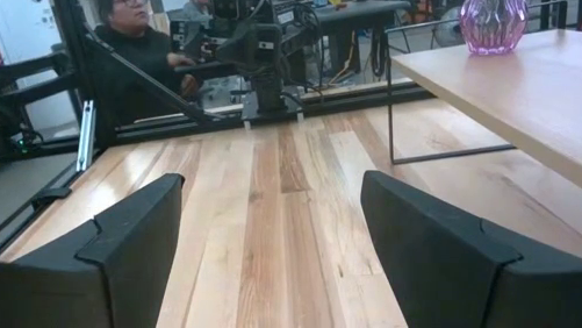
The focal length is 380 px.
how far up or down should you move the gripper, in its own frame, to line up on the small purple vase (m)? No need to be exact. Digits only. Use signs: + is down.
-0.03

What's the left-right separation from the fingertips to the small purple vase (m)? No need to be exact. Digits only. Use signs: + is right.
0.25

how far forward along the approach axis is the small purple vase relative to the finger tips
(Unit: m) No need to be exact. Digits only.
0.30

